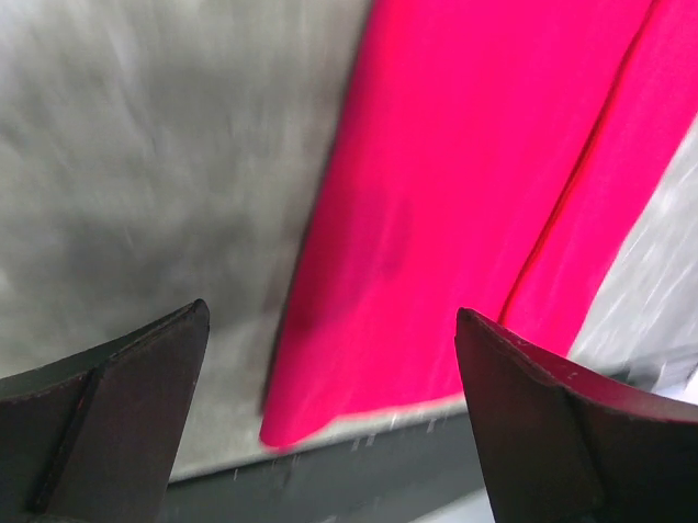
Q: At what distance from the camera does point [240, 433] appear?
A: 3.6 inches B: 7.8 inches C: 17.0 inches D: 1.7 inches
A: B
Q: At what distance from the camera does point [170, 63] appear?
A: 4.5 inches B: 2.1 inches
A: A
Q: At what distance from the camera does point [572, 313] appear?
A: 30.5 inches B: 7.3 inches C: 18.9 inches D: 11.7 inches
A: D
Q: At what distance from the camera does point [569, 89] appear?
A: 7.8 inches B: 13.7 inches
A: A
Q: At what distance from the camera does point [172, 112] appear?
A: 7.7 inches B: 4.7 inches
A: B
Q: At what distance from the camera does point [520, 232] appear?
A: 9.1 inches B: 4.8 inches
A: A
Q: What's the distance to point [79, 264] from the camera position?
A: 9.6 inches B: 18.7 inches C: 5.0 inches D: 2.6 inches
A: C
